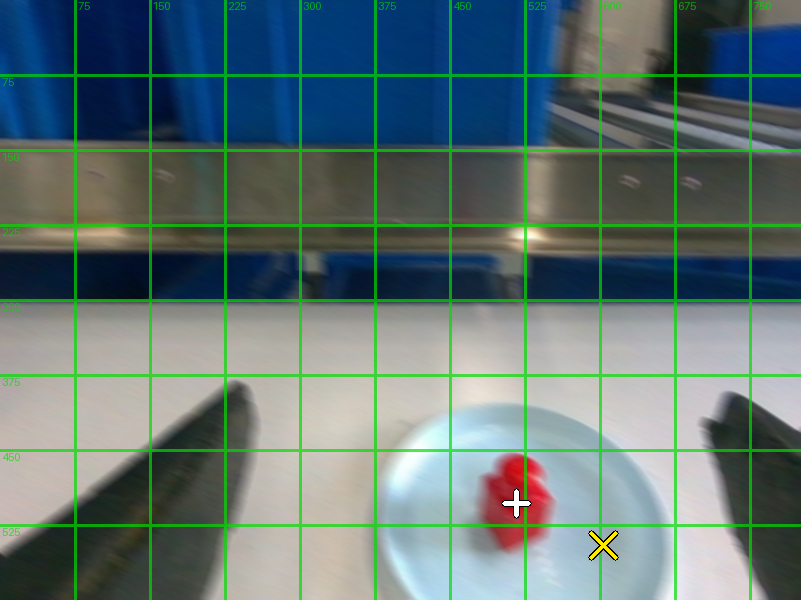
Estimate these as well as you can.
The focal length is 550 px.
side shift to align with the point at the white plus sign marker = Right: 4 centimetres.
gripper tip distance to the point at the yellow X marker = 30 centimetres.
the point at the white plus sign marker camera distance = 33 centimetres.
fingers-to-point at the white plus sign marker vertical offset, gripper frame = Down: 21 centimetres.
